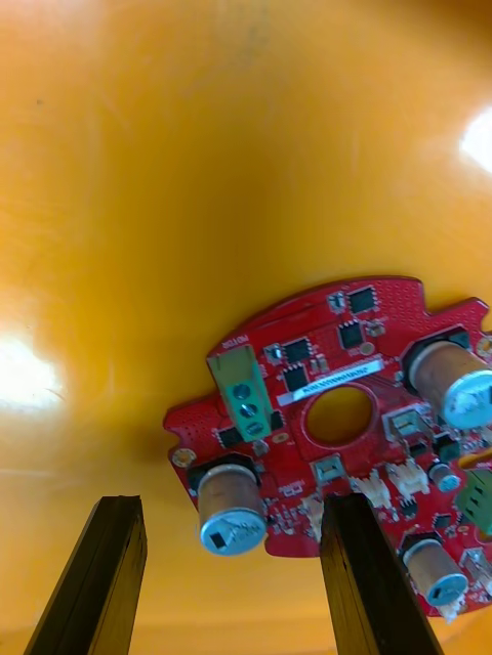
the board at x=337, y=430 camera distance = 11 centimeters
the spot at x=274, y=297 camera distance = 9 centimeters
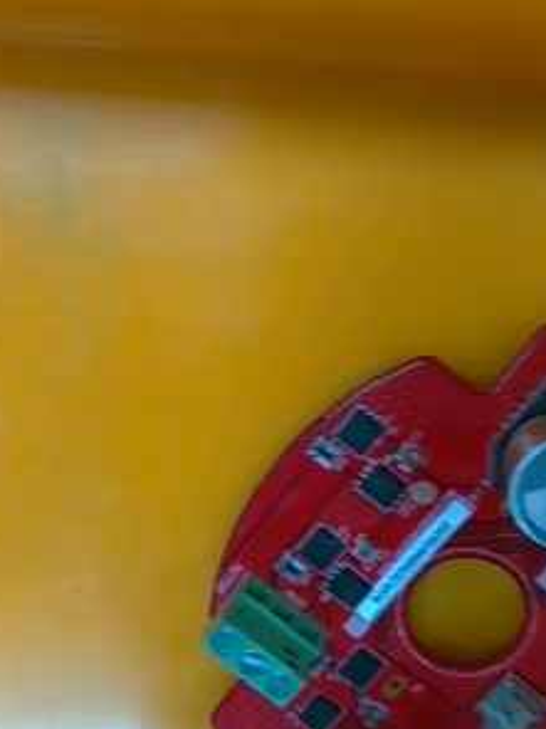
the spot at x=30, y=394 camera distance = 15 centimeters
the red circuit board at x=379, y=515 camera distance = 14 centimeters
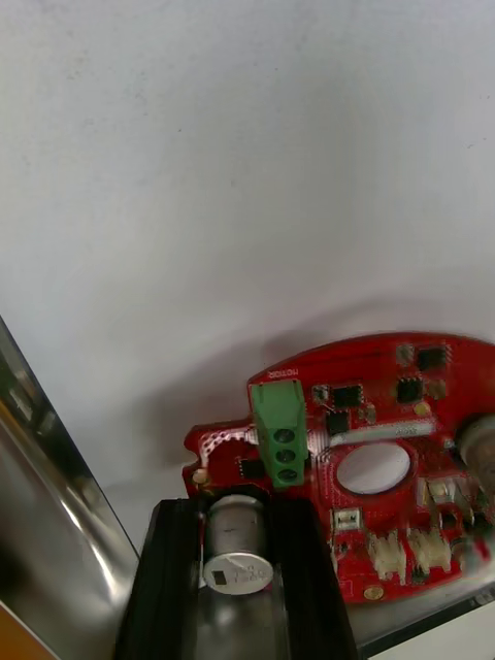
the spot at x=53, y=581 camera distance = 11 centimeters
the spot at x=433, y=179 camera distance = 9 centimeters
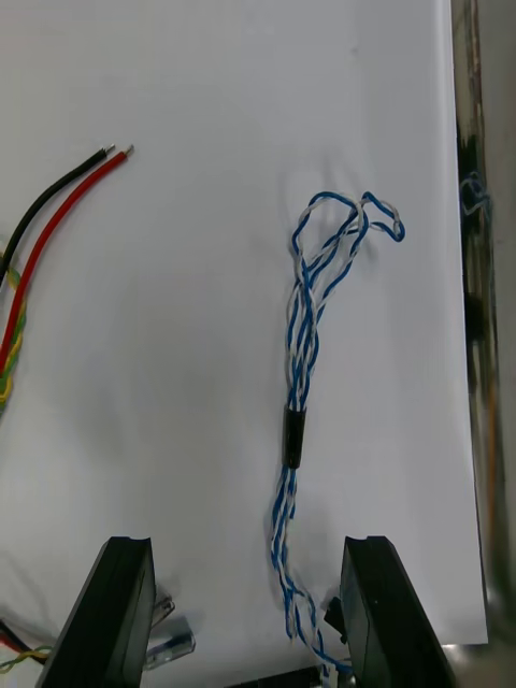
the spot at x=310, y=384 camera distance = 13 centimeters
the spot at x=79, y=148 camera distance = 11 centimeters
